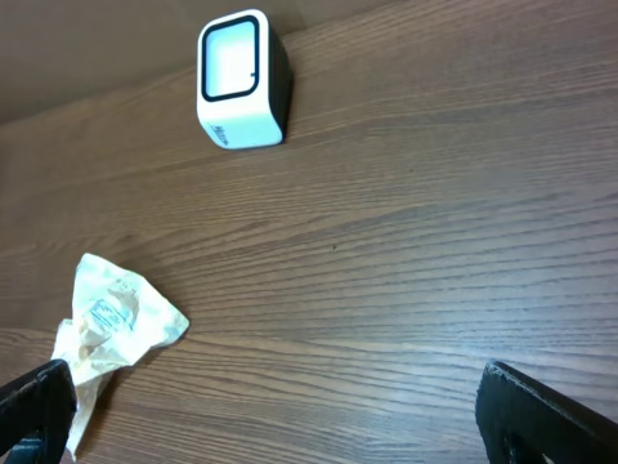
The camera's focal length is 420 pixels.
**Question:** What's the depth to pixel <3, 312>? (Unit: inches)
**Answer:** Looks like 21.6 inches.

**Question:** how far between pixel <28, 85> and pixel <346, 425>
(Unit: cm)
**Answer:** 72.8 centimeters or so.

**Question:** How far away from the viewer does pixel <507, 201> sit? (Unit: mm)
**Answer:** That's 357 millimeters.

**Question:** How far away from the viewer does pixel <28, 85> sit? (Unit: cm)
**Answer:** About 66.8 centimeters.

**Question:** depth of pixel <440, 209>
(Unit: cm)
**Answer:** 37.5 centimeters, roughly.

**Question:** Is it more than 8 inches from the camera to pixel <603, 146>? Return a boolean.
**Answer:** True

